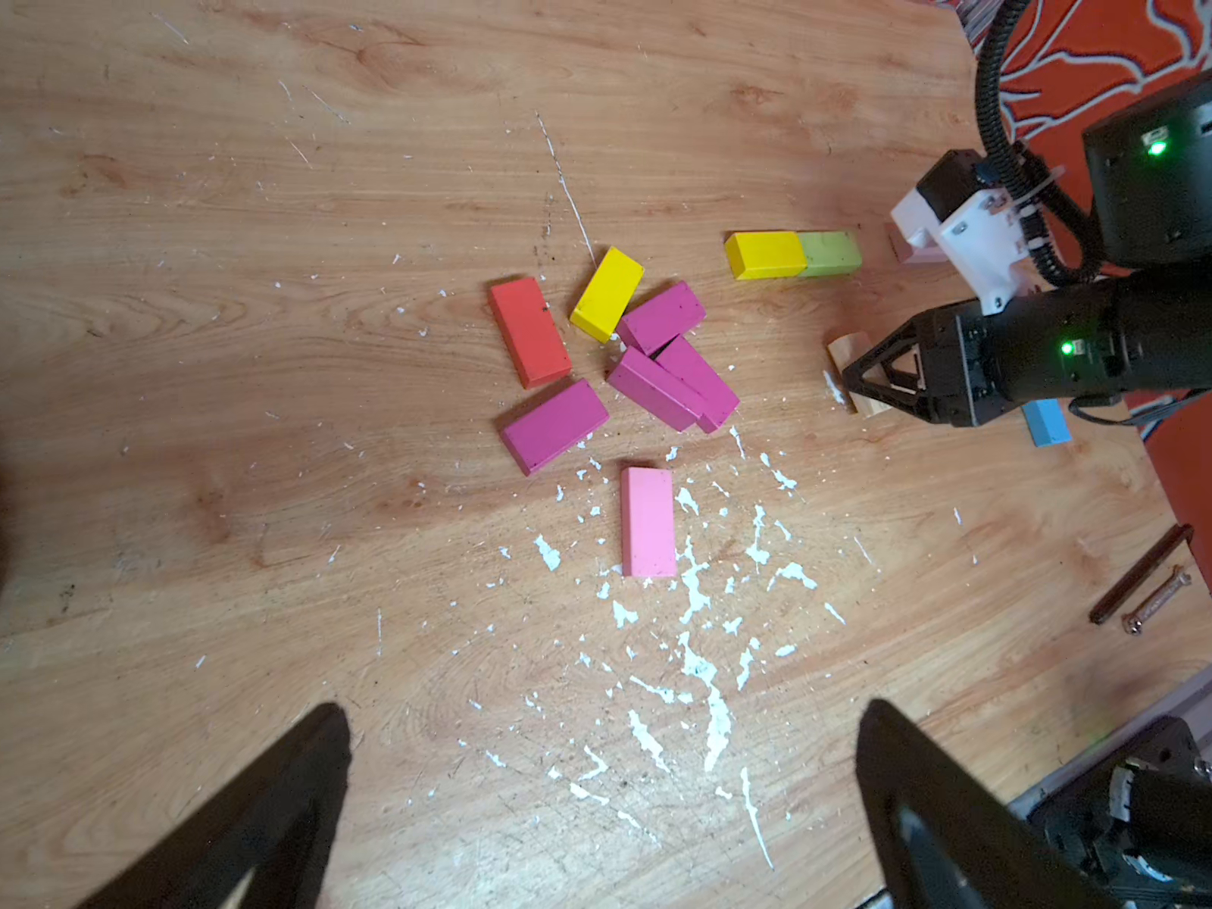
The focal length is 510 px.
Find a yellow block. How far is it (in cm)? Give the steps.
Location: (602, 304)
Edges: (586, 333), (629, 257)
Size in pixels = √((629 − 586)² + (333 − 257)²) = 87 px
Physical size ≈ 6.0 cm
Depth = focal length × physical size ÷ size in pixels = 510 × 6.0 ÷ 87 = 35.2 cm
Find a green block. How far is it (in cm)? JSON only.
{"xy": [834, 257], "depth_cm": 40.9}
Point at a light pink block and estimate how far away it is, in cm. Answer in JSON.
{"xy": [648, 516], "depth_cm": 30.1}
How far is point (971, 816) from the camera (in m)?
0.068
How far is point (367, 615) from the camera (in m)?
0.252
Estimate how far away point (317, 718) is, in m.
0.087
